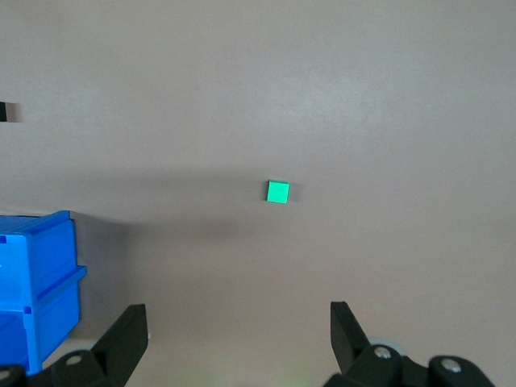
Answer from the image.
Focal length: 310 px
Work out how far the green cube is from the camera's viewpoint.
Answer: 56.1 cm
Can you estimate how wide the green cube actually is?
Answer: 3.6 cm
